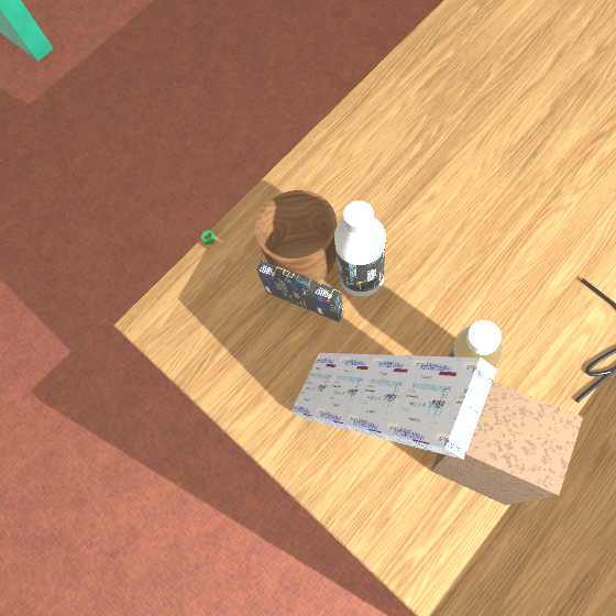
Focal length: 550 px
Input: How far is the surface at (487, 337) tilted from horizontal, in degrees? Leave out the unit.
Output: 0
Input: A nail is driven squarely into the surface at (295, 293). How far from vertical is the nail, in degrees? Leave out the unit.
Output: 90
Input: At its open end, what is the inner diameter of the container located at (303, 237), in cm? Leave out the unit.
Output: 9
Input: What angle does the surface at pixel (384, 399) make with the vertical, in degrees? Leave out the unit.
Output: 40
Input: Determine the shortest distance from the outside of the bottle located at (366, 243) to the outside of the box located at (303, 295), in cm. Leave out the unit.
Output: 3
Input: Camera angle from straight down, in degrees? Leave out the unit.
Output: 23
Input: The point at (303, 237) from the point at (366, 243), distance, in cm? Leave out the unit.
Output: 16
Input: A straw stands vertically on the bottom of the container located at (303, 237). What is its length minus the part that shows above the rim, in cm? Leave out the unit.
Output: 7
